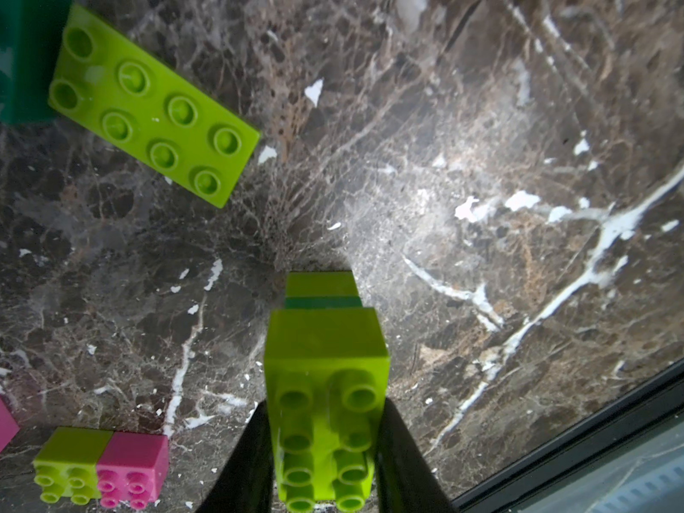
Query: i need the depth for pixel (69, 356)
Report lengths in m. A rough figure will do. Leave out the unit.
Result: 0.14
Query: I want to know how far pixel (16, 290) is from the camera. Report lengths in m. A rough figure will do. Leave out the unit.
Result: 0.12
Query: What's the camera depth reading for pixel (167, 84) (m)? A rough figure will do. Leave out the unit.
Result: 0.09
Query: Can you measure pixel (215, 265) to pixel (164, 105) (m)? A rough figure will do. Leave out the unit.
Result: 0.06
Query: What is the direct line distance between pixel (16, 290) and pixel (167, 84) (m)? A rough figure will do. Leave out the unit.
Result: 0.12
